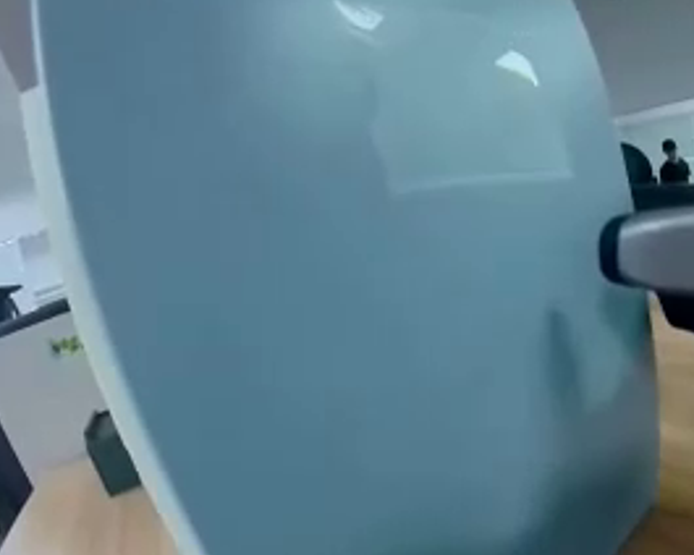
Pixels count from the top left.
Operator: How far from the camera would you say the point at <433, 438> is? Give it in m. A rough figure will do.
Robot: It's 0.09 meters away.
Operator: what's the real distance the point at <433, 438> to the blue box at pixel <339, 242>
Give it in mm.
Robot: Best guess: 51 millimeters.
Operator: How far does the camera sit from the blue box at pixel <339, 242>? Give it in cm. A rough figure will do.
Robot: The blue box at pixel <339, 242> sits about 8 centimeters away.
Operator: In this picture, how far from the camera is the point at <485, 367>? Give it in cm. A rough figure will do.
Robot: The depth is 9 centimeters.
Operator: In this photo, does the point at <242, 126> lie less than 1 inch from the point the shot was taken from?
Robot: No
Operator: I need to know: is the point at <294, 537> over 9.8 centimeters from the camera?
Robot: No
